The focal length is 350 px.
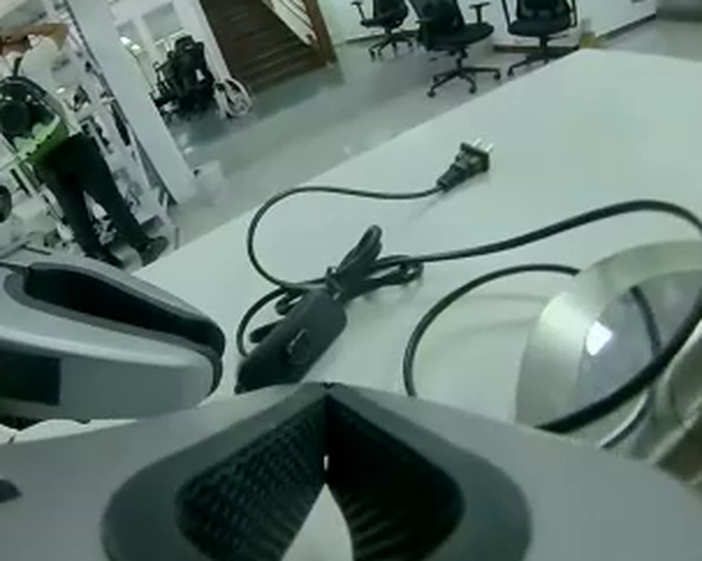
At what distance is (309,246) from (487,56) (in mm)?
3812

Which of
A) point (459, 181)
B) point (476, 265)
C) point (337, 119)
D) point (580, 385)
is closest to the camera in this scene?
point (580, 385)

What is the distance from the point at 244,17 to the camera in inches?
154.57

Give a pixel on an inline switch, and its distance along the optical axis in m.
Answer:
[295, 321], 0.170 m

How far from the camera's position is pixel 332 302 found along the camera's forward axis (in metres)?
0.180

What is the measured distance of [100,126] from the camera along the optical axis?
1.887m

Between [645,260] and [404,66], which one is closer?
[645,260]

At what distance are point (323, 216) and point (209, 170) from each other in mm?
2359

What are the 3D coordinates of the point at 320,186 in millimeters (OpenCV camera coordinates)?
(-29, -91, 331)

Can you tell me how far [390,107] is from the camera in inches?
109.87

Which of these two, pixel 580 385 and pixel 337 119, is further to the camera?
pixel 337 119

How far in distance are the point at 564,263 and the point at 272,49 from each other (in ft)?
16.683

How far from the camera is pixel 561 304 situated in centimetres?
13.5

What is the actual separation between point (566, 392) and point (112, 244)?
9.074 ft

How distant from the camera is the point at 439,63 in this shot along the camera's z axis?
308.4 centimetres

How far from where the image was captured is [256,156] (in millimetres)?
2993

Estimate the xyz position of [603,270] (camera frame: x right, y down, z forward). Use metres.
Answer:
(0.106, -0.001, 0.132)

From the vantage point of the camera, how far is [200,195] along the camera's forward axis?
2.700 meters
